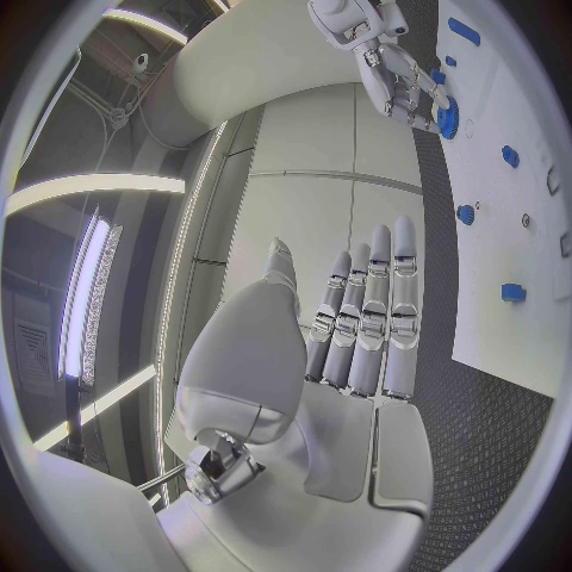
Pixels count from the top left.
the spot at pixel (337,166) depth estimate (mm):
904
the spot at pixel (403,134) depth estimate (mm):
750
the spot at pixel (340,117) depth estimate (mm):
911
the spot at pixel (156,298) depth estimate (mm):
1325
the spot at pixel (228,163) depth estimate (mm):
1732
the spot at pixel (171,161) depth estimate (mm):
1362
